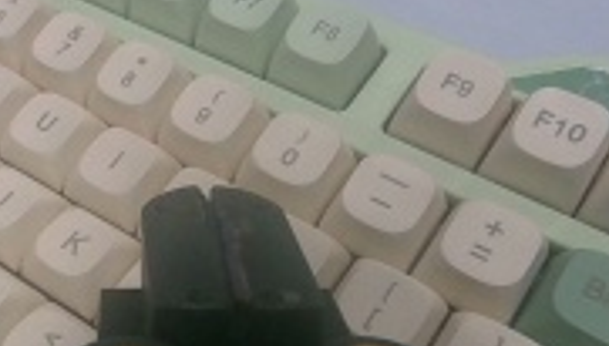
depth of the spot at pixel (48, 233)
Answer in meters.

0.130 meters.

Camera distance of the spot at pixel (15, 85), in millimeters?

151 millimeters.

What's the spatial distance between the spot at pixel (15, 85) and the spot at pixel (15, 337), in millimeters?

59 millimeters.

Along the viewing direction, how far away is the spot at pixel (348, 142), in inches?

5.6 inches.

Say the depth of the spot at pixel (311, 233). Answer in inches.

5.2 inches.

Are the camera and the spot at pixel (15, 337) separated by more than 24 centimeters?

No.

